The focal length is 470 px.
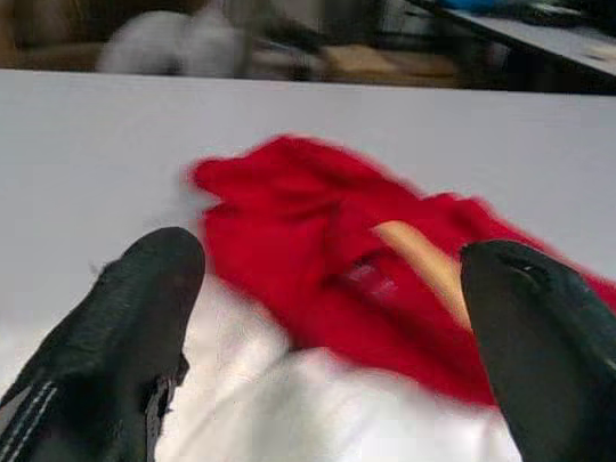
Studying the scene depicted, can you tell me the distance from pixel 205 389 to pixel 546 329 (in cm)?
15.1

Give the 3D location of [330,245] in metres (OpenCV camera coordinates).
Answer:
(0.012, 0.008, 0.255)

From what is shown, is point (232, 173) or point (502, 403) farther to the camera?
point (232, 173)

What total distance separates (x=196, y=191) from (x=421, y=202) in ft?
0.51

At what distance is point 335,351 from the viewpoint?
21.6cm

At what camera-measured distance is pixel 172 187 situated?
0.36 meters

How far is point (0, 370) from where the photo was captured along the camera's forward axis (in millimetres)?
177

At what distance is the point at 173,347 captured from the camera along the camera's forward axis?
0.277ft

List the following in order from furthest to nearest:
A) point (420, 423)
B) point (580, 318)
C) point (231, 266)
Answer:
1. point (231, 266)
2. point (420, 423)
3. point (580, 318)

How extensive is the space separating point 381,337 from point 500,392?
0.462ft

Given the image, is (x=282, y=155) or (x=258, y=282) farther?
(x=282, y=155)

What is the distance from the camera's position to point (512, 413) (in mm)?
82

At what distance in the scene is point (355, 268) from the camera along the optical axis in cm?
24.0

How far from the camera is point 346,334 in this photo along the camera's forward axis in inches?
8.76

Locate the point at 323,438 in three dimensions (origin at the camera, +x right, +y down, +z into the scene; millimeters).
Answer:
(5, 75, 170)

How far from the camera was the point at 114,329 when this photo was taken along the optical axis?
6.3cm

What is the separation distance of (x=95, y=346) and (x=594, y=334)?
0.218 feet

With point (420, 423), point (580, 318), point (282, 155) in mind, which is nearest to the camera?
point (580, 318)

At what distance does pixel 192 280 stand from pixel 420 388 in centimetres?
15.1

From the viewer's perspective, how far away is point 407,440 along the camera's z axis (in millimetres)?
181

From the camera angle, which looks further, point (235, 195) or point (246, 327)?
point (235, 195)

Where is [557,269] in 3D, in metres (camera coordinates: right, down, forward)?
(0.041, 0.006, 0.077)

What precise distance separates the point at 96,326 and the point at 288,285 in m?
0.18
